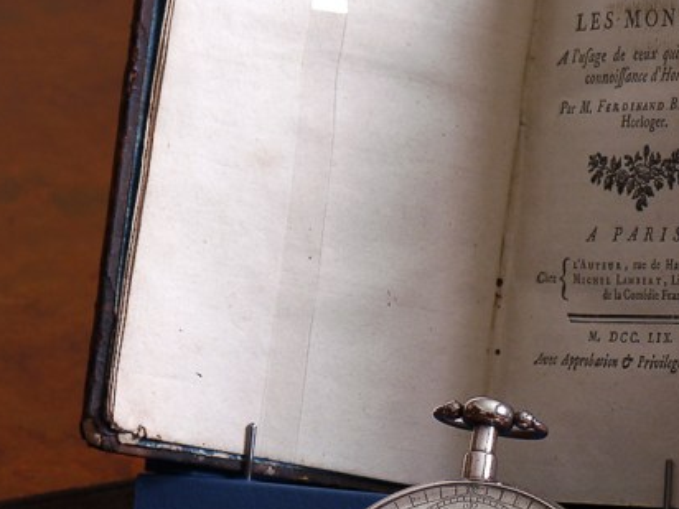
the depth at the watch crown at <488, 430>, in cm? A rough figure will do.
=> 58
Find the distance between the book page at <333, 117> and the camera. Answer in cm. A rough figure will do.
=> 64
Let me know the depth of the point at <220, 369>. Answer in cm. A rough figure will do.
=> 63
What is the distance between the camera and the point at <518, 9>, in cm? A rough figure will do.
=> 65
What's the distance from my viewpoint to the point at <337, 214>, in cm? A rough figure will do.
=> 64
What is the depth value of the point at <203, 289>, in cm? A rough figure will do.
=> 63
